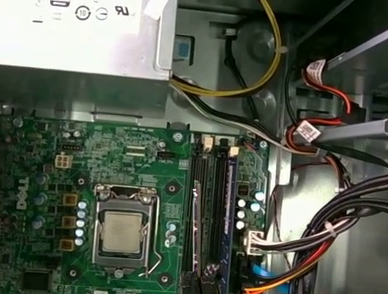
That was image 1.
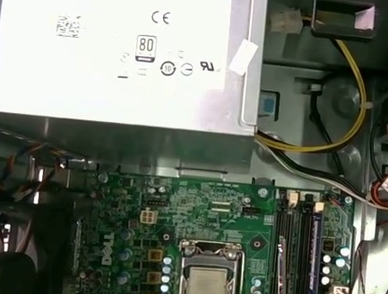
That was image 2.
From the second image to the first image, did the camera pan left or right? right
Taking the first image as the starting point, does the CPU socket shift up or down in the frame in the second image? down
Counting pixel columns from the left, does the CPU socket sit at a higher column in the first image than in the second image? no
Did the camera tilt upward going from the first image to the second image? yes
